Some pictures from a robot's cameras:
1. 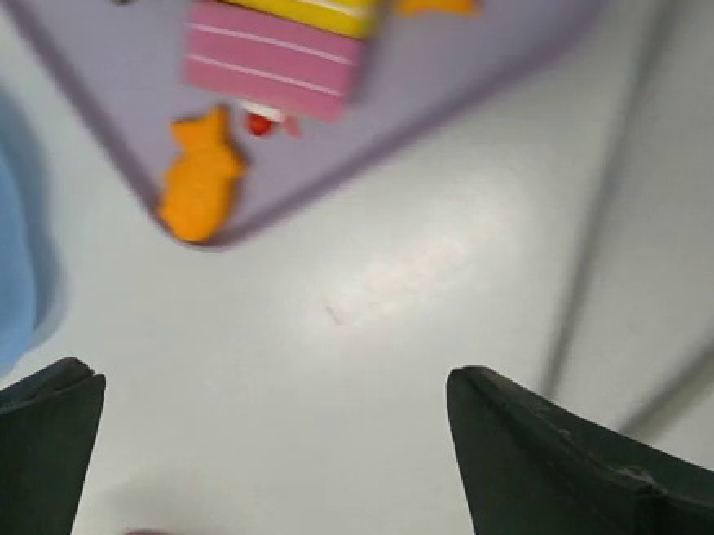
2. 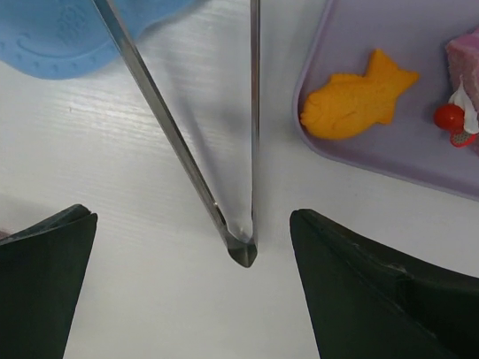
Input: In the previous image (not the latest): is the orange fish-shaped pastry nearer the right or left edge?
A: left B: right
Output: A
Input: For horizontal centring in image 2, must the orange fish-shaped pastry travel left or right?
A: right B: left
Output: B
